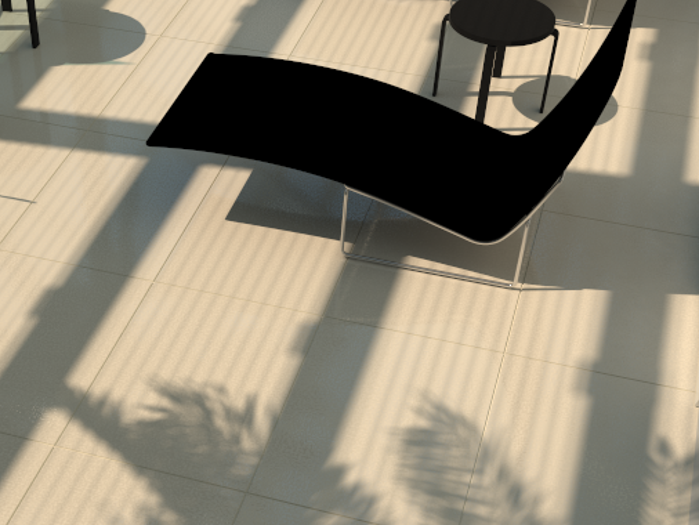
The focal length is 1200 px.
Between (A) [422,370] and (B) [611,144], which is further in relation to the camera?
(B) [611,144]

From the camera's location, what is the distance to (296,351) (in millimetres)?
5301

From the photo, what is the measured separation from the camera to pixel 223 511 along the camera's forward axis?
4528 mm

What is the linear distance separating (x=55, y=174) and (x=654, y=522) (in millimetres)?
3476

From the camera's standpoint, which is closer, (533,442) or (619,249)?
(533,442)

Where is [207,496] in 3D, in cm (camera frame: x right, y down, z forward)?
(-54, 90, 459)

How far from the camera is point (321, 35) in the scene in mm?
7636

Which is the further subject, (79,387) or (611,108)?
(611,108)

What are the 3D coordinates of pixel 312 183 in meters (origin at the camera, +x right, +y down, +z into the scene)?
(-0.20, -0.40, 6.36)

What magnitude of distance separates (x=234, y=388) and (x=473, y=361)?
3.45 ft

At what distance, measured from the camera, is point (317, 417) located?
498cm

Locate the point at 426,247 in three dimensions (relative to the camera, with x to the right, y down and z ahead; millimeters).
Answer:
(362, -60, 5962)

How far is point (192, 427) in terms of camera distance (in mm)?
4885

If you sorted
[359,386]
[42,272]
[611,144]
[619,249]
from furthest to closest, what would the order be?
[611,144] > [619,249] > [42,272] > [359,386]

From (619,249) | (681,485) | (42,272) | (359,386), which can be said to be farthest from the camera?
(619,249)

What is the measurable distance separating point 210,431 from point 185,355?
483 millimetres

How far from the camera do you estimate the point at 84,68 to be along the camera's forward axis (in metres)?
7.20

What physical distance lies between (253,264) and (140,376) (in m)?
0.93

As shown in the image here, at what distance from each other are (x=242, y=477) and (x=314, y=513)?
0.33 metres

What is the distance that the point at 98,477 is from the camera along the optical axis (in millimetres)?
4627

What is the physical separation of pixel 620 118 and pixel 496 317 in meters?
1.94

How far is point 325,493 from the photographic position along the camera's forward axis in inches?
183

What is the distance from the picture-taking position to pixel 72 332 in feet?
17.4
